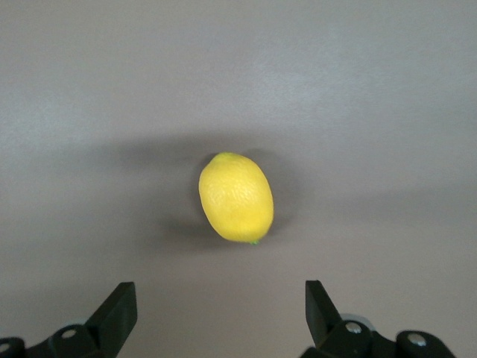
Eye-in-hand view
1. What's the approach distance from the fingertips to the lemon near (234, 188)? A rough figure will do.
0.09 m
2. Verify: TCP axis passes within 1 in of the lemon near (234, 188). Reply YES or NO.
NO
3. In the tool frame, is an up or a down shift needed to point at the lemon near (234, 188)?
up
